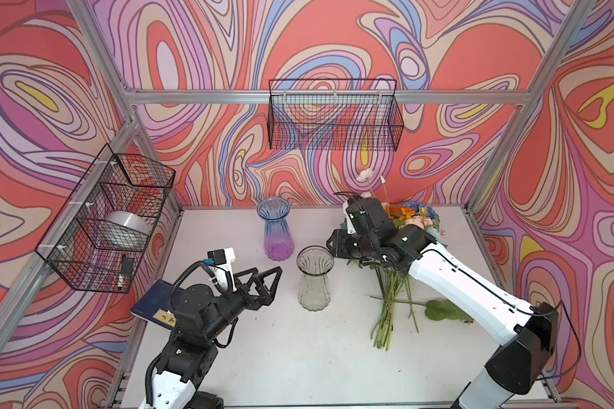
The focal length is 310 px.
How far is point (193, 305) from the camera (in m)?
0.532
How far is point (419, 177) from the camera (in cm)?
118.2
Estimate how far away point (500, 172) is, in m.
1.105
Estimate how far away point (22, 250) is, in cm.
60.0
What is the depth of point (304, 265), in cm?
84.2
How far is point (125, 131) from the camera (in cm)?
91.6
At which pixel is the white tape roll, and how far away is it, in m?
(127, 230), 0.713 m
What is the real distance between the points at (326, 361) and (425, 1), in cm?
98.1
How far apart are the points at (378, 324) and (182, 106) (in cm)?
89.7
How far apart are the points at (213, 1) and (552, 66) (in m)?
0.926
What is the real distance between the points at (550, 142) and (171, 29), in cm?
108.0
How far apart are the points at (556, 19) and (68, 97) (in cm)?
123.6
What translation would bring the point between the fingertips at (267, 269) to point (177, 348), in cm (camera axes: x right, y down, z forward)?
-13.7, 12.3, -17.1
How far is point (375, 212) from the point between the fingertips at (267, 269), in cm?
28.7
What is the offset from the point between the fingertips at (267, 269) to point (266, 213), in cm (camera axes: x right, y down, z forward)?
-3.8, -14.7, 24.6
